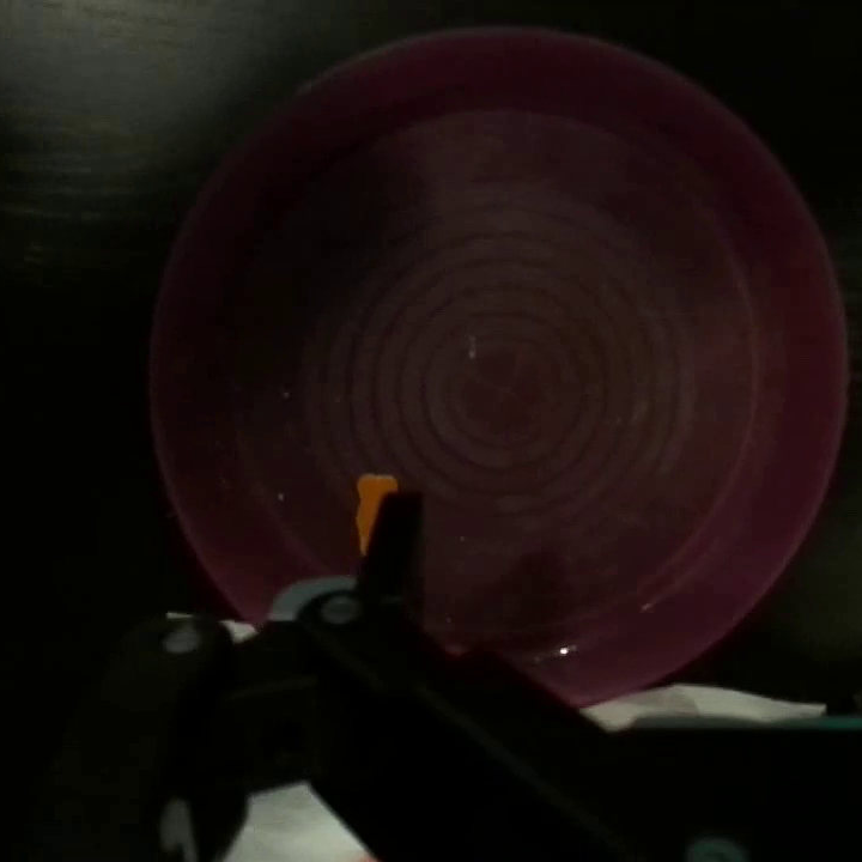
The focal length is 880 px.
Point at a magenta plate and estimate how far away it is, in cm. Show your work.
Position in the image: (495, 217)
Opposite edges: (166, 267), (840, 434)
Size in pixels = sqrt((840 - 166)**2 + (434 - 267)**2) = 694 px
True size ~ 19.6 cm
Distance = focal length * true size / size in pixels = 880 * 19.6 / 694 = 24.9 cm
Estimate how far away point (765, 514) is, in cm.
26.1
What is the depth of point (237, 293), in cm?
24.0
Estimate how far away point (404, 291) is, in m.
0.245
